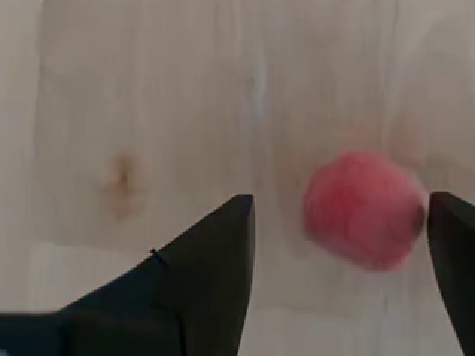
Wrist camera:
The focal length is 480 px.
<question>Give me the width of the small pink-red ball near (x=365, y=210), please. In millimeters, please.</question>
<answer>31mm</answer>
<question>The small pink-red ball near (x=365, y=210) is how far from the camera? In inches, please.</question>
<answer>4.7in</answer>
